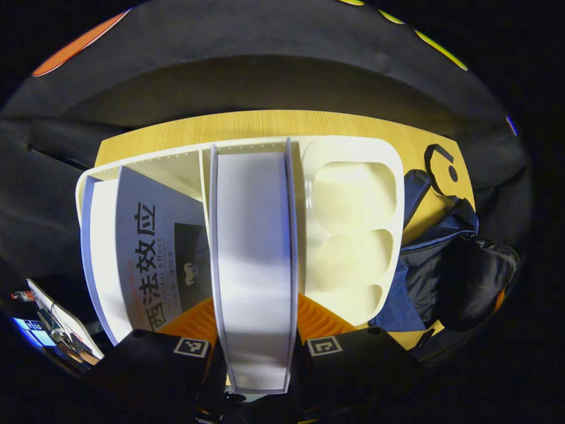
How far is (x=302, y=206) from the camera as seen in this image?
0.135m

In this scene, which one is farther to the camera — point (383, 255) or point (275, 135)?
point (275, 135)

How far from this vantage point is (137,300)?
0.067 m

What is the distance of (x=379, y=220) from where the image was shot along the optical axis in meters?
0.144

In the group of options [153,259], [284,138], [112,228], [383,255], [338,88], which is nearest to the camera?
[112,228]

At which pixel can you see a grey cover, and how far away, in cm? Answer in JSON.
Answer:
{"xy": [148, 253], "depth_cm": 8.7}

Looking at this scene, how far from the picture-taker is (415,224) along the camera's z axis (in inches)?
12.28

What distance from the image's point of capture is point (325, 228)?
142 mm

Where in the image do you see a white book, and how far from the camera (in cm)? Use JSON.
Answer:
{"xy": [251, 247], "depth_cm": 8.7}

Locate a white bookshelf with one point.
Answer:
(349, 235)

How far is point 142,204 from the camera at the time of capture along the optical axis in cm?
8.4

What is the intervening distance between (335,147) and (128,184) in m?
0.139

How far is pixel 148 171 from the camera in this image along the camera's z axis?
13.9cm

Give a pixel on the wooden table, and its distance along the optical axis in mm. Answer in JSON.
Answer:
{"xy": [249, 124], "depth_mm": 303}

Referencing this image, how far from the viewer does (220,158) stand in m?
0.092

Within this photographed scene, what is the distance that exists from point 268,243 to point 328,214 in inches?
2.85

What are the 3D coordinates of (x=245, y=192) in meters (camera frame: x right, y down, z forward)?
(-0.018, -0.011, 0.090)

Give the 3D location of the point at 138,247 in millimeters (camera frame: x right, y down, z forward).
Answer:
(-78, 22, 78)

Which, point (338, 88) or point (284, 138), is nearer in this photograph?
point (284, 138)

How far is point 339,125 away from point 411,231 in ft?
0.912

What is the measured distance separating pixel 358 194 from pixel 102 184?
181mm
